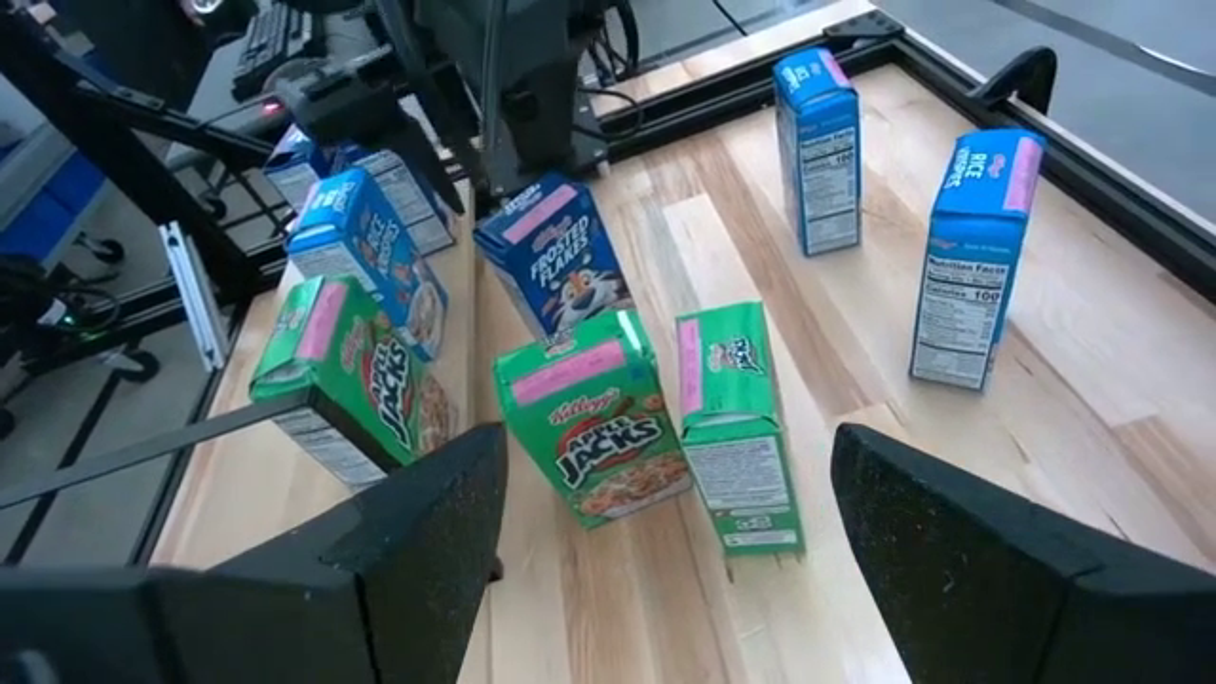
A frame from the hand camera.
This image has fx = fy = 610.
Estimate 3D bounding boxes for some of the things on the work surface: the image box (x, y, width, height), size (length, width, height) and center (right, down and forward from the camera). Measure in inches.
- green cereal box: [676, 302, 130, 253]; [2.7, 1.6, 4.9]; [2.7, 2.1, 11.9] in
- blue cereal box: [910, 129, 135, 261]; [2.8, 1.6, 5.0]; [7.8, -1.4, 12.9] in

